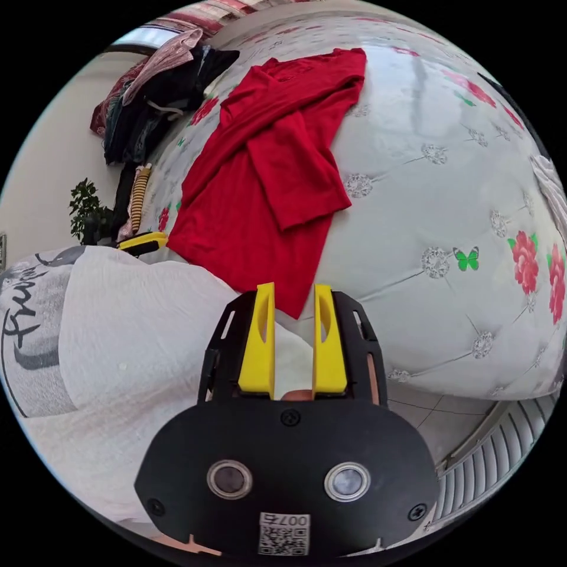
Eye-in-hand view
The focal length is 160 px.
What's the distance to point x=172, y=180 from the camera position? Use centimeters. 53 centimeters
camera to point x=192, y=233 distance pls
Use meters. 0.42 meters
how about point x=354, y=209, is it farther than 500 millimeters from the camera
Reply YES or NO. NO
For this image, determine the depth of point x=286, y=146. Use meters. 0.27 meters
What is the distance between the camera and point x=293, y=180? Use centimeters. 27 centimeters
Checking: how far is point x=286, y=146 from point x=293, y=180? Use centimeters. 9 centimeters
